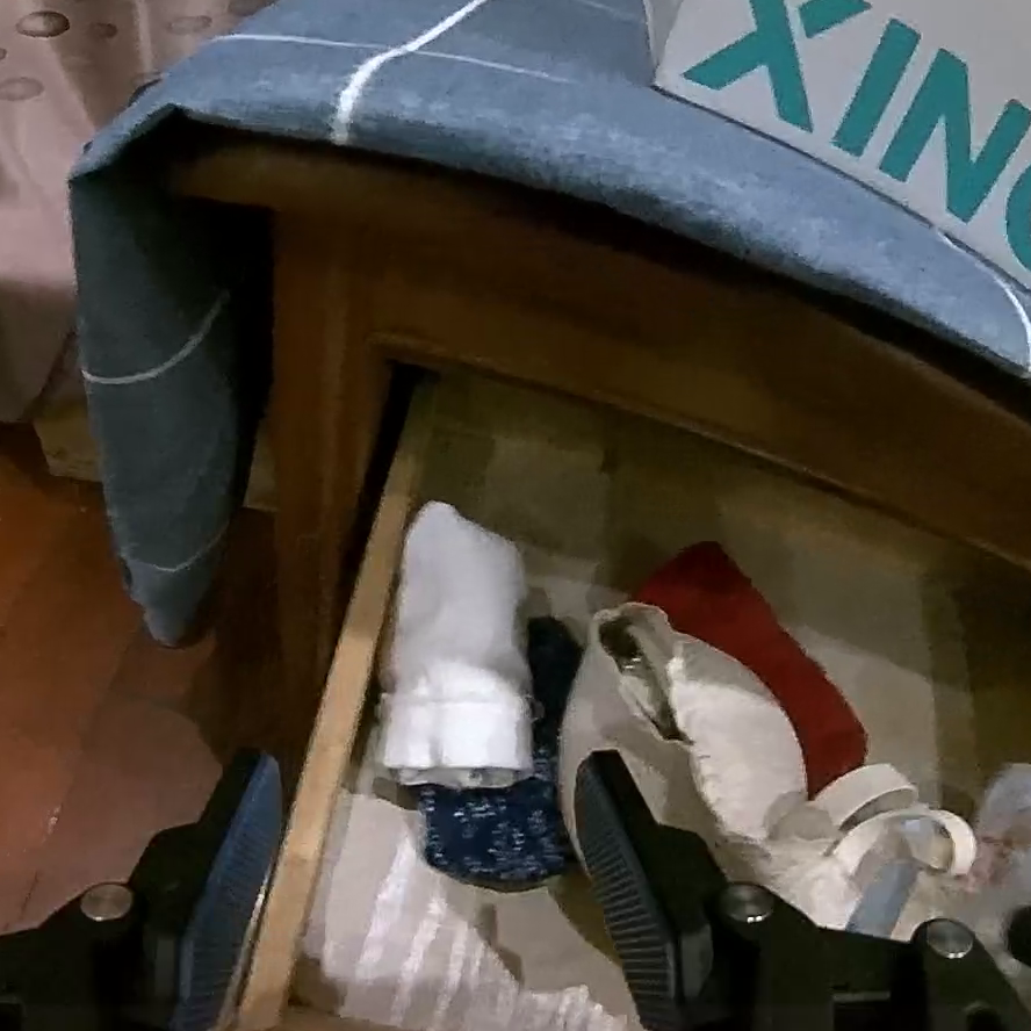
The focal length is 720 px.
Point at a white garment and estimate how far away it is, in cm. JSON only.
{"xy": [459, 726], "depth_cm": 21.9}
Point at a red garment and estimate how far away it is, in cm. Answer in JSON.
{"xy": [711, 600], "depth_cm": 28.2}
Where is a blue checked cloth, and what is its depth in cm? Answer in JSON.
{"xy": [484, 44], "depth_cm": 12.0}
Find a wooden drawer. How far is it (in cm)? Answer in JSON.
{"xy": [936, 642], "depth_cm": 34.2}
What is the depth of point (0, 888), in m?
0.420
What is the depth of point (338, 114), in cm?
9.1
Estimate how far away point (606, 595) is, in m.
0.322
